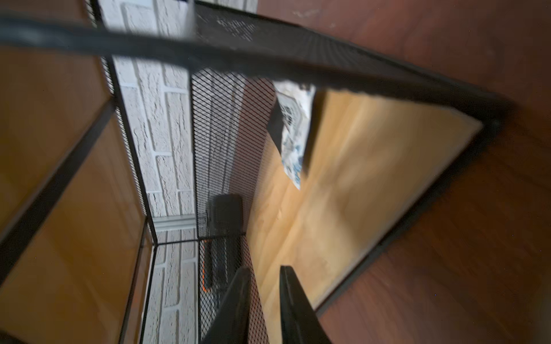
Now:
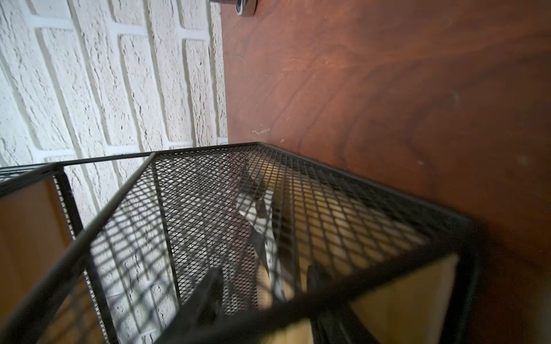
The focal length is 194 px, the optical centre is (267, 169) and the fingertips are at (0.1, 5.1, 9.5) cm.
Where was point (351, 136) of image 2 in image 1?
[424, 22]
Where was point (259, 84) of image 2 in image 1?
out of view
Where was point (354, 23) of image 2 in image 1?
out of view
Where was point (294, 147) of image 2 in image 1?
[346, 34]
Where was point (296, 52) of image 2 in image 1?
out of view
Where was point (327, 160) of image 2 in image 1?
[382, 49]
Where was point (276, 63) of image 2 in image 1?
out of view
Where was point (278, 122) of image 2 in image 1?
[334, 2]
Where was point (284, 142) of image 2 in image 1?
[335, 27]
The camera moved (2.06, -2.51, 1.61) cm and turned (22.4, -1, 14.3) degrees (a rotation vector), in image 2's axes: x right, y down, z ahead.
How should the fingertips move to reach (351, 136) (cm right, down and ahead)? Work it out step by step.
Match in image 1: (424, 22)
Lens distortion: small, but non-square pixels can throw off triangulation
Depth by eye ≈ 8.8 cm
Right of the camera = (x - centre x) * depth / focal length = (351 - 267) * 8.8 / 194 = 3.8 cm
Down from the camera = (y - centre y) * depth / focal length = (136 - 169) * 8.8 / 194 = -1.5 cm
From the fingertips = (right, down, depth) - fingertips = (3.8, -1.5, 8.8) - (0.1, 5.1, 9.5) = (3.7, -6.6, -0.7) cm
Between the fingers? no
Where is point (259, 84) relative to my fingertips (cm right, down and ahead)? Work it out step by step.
Match in image 1: out of view, so can't triangulate
Depth by eye ≈ 18.6 cm
Right of the camera ≈ -0.8 cm
Down from the camera ≈ -7.6 cm
From the fingertips = (right, down, depth) - fingertips = (-0.8, -7.6, 18.6) - (0.1, 5.1, 9.5) = (-0.9, -12.7, 9.1) cm
Between the fingers? no
